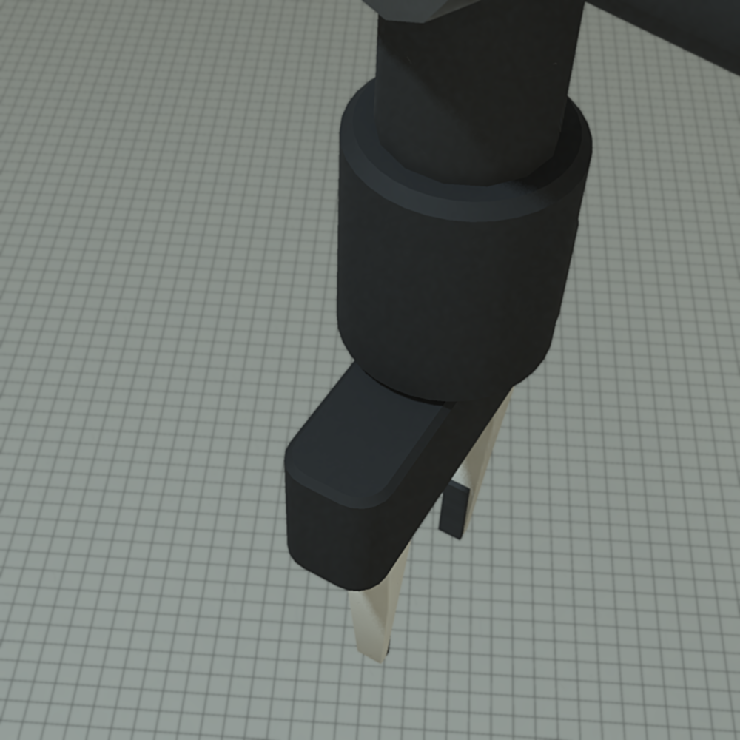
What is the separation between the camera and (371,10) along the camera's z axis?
7.913ft

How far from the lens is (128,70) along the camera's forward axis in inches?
89.27

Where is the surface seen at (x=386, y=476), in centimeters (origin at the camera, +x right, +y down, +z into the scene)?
(0.4, 2.6, 31.0)

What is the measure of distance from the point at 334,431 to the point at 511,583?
1.28 m

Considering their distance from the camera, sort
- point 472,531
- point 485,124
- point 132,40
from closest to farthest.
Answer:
point 485,124 → point 472,531 → point 132,40

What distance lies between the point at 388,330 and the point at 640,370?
154.4 cm

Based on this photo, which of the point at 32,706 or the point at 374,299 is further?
the point at 32,706

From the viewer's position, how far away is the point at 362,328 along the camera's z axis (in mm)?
316

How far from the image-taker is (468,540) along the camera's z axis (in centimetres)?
160.5

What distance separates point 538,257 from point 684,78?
83.55 inches

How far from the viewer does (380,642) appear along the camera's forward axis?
41.6 centimetres

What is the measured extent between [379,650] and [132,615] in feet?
3.79

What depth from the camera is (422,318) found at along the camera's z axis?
0.984ft

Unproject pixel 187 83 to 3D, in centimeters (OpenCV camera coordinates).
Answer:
(-32.2, -50.4, 224.4)

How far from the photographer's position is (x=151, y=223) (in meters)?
1.99

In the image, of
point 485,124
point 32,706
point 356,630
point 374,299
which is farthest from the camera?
point 32,706

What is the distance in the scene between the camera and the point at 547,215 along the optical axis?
28.0 cm

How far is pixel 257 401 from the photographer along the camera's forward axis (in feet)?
5.75

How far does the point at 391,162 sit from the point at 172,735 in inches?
49.13

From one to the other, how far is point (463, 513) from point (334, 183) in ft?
5.45

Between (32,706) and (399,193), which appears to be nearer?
(399,193)

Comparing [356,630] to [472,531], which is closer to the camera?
[356,630]

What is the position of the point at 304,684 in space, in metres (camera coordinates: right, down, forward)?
(-0.075, 0.363, 1.466)
